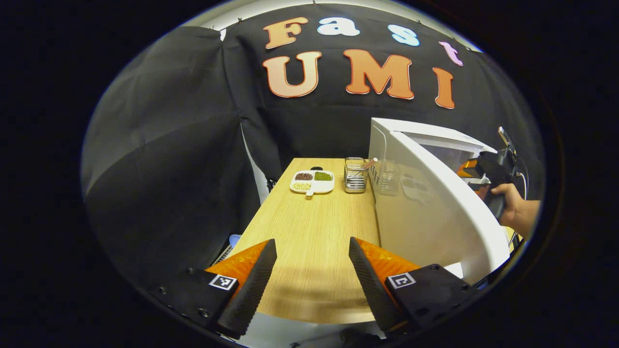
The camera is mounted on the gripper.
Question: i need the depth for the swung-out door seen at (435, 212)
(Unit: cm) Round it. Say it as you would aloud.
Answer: thirteen centimetres

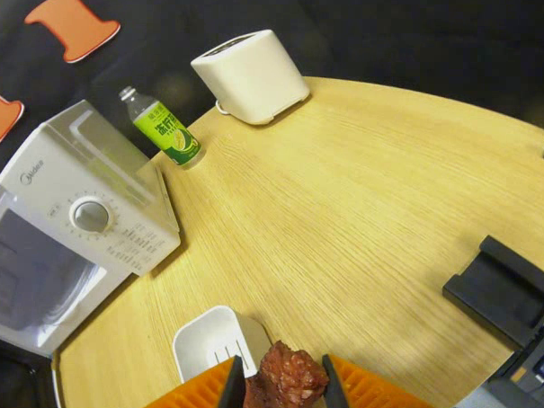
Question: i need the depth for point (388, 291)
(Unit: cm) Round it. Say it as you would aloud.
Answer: twenty centimetres

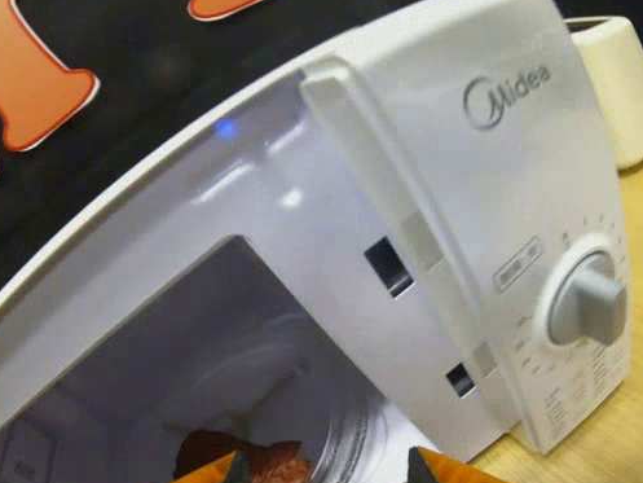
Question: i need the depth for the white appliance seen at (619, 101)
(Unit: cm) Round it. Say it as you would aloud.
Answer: twenty-eight centimetres

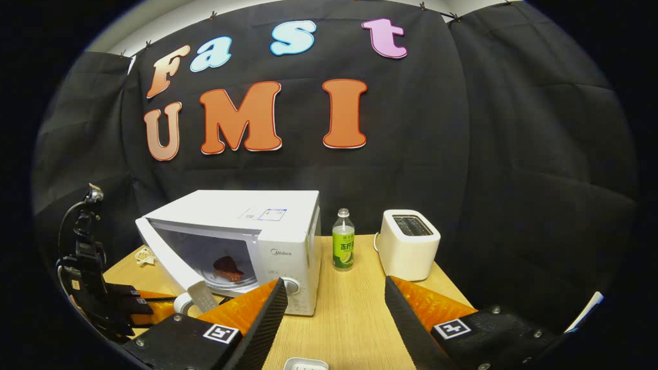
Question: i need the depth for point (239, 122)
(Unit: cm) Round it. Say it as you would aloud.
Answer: seventy-two centimetres

